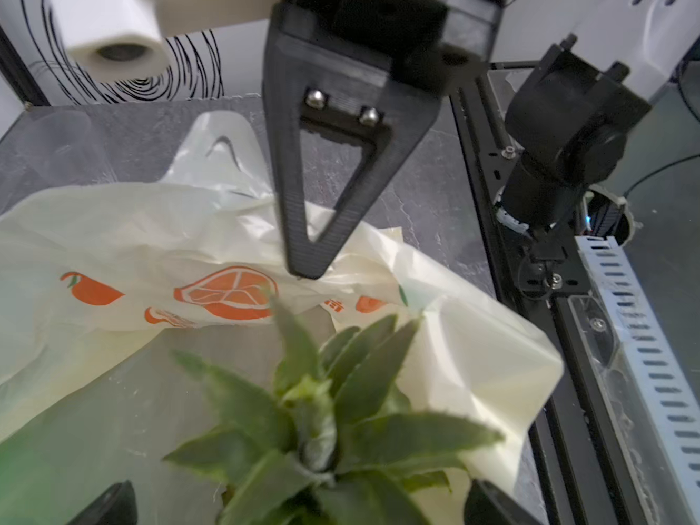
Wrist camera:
Query: How far forward must the end effector still travel before its fingertips come level with the pale yellow plastic bag at [72, 253]?
1. 1 inch 2. 2 inches 3. 4 inches
Result: 3. 4 inches
Query: How far do I shift left or right to line up with the pale yellow plastic bag at [72, 253]?
1. 4 inches left 2. 4 inches right
Result: 1. 4 inches left
